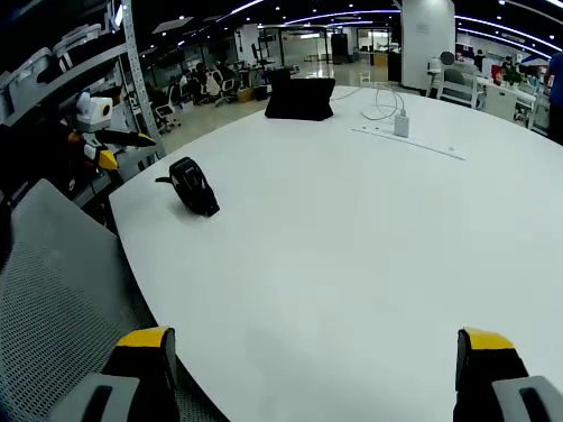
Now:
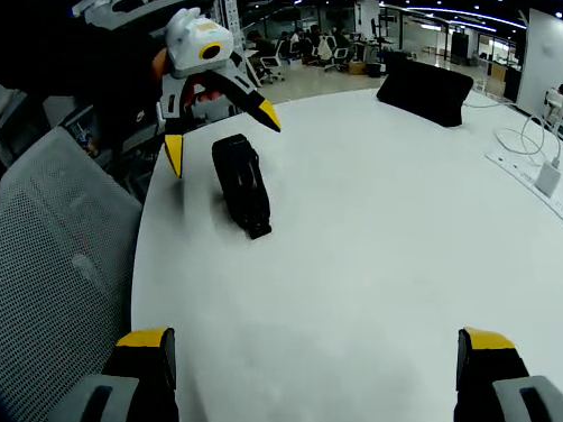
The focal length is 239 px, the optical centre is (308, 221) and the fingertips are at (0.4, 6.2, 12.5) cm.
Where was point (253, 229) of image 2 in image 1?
[209, 210]
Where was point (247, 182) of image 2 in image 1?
[198, 181]
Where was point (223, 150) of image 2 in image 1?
[178, 169]
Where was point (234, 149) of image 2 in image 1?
[186, 166]
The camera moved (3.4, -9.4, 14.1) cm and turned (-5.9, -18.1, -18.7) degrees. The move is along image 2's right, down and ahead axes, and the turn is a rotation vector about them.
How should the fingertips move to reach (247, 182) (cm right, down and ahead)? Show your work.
Match in image 1: (198, 181)
Lens distortion: too large to triangulate
Estimated depth ≈ 22.6 cm
Right of the camera ≈ -6.0 cm
Down from the camera ≈ -3.8 cm
Offset = (right, down, depth) − fingertips = (-6.0, -3.8, 22.6) − (0.4, 6.2, 12.5) = (-6.4, -10.0, 10.1) cm
Between the fingers? no
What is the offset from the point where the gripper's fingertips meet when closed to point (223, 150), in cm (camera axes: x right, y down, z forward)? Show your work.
Match in image 1: (178, 169)
Lens distortion: too large to triangulate
Estimated depth ≈ 22.0 cm
Right of the camera ≈ -8.5 cm
Down from the camera ≈ -7.0 cm
Offset = (right, down, depth) − fingertips = (-8.5, -7.0, 22.0) − (0.4, 6.2, 12.5) = (-8.9, -13.2, 9.5) cm
Between the fingers? no
